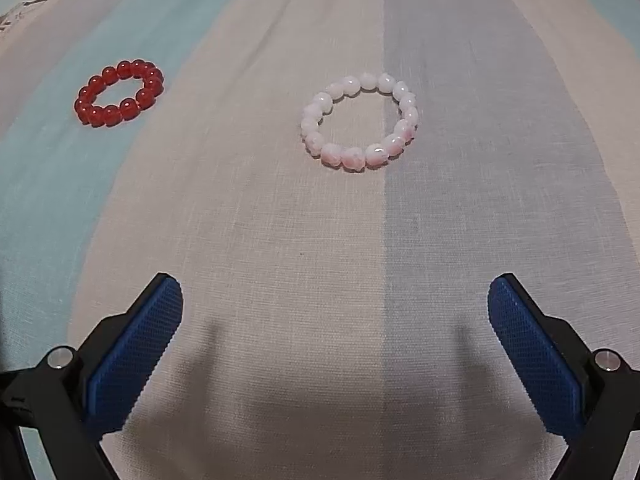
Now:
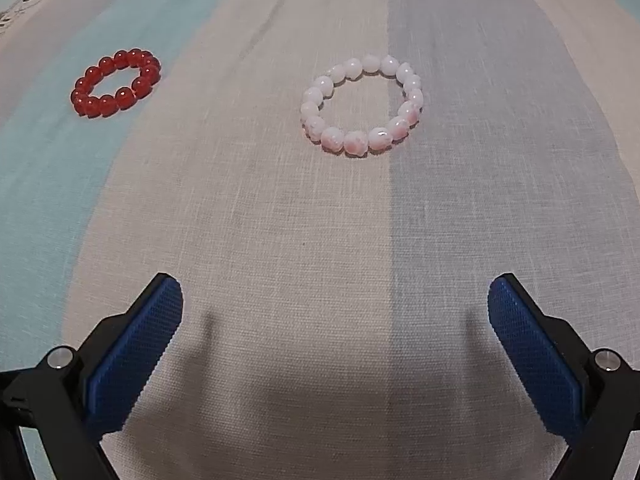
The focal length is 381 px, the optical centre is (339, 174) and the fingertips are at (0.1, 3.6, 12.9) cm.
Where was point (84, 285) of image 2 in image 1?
[90, 292]
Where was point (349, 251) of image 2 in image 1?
[344, 261]
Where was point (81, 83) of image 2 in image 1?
[84, 92]
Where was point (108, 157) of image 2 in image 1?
[112, 168]
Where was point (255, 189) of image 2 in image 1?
[255, 202]
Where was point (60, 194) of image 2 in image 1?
[65, 203]
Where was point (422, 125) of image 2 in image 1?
[415, 141]
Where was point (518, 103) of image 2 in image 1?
[505, 120]
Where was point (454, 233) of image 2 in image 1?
[442, 244]
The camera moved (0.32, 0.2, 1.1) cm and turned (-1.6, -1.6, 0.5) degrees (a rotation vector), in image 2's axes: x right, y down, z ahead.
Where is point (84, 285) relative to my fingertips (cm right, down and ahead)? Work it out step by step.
Same point in image 1: (90, 292)
Lens distortion: large, but it has little effect on this depth
Without the rotation = (90, 292) rotated by (1.6, 1.6, -0.5) degrees = (108, 281)
Parallax in x = 108 - 84 = 24 px
Pixels from centre = 108 - 339 = -231 px
Depth = (focal length * move right - pixels from centre * move ahead) / parallax = (381 * 0.32 - (-231) * 1.1) / 24 = (121.92 - (-254.1)) / 24 = 376.02 / 24 = 15.7 cm
Right of the camera: about -13.0 cm
Down from the camera: about 5.6 cm
From the fingertips = (right, down, depth) - fingertips = (-13.0, 5.6, 15.7) - (0.1, 3.6, 12.9) = (-13.1, 2.0, 2.8) cm
Between the fingers? no
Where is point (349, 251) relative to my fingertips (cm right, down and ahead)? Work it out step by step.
Same point in image 1: (344, 261)
Lens distortion: small
Without the rotation = (344, 261) rotated by (1.6, 1.6, -0.5) degrees = (355, 250)
Parallax in x = 355 - 349 = 6 px, too small to triangulate
Depth by eye: about 16.2 cm
Right of the camera = (x - centre x) * depth / focal length = (349 - 339) * 16.2 / 381 = 0.4 cm
Down from the camera = (y - centre y) * depth / focal length = (251 - 174) * 16.2 / 381 = 3.3 cm
From the fingertips = (right, down, depth) - fingertips = (0.4, 3.3, 16.2) - (0.1, 3.6, 12.9) = (0.3, -0.3, 3.3) cm
Between the fingers? no
